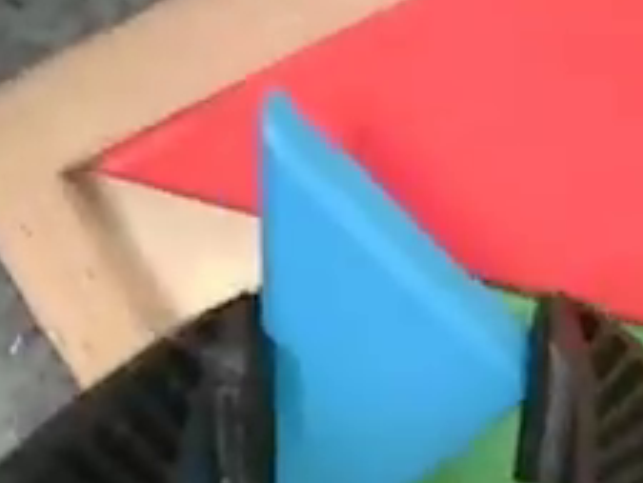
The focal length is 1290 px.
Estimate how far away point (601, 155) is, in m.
0.136
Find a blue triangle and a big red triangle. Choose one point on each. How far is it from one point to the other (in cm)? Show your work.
Blue triangle: at (398, 352), depth ~ 12.0 cm
Big red triangle: at (575, 104), depth ~ 13.4 cm
Difference across the image ~ 3.0 cm
Depth difference = 13.4 - 12.0 = 1.4 cm
Straight-line distance = sqrt(difference across the image**2 + depth difference**2) = sqrt(3.0**2 + 1.4**2) = 3.3 cm
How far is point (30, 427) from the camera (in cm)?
14.3
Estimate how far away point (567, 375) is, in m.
0.114
